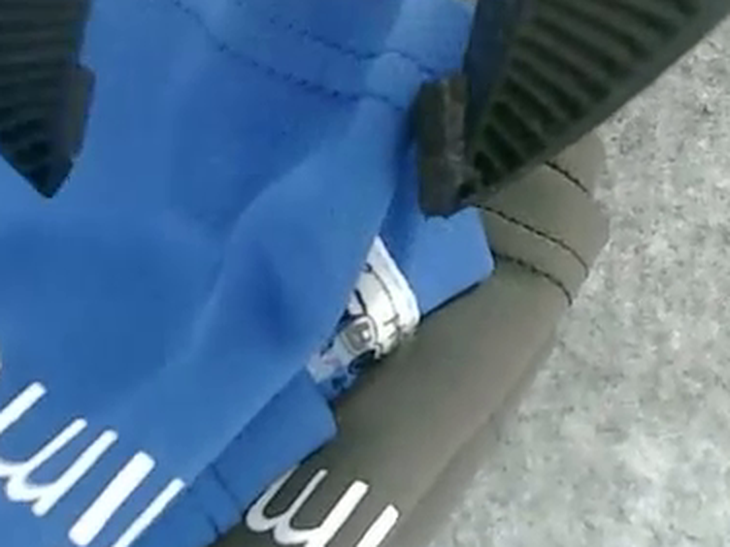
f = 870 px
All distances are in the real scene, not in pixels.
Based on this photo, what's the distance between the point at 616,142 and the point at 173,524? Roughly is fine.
13 cm
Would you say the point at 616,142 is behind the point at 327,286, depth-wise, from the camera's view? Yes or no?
yes
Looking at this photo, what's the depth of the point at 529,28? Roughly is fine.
10 cm
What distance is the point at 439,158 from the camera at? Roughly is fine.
12 cm
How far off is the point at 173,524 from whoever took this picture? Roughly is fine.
12 cm
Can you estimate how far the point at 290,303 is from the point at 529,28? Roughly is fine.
5 cm
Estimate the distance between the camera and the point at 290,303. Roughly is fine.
12 cm
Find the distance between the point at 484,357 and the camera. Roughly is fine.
13 cm
